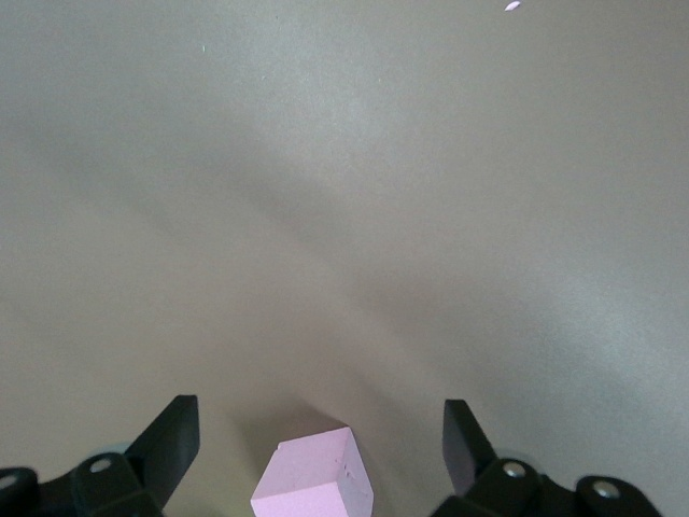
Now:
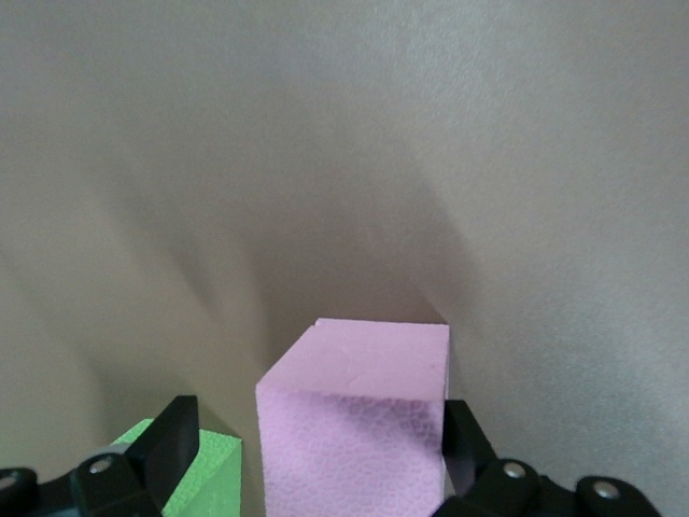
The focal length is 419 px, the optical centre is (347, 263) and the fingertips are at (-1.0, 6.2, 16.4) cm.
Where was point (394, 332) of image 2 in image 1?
[319, 441]
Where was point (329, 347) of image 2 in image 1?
[286, 462]
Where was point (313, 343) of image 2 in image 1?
[277, 461]
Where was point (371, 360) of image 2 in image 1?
[306, 465]
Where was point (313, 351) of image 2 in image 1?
[277, 467]
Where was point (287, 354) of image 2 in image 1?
[264, 474]
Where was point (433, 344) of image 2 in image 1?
[338, 443]
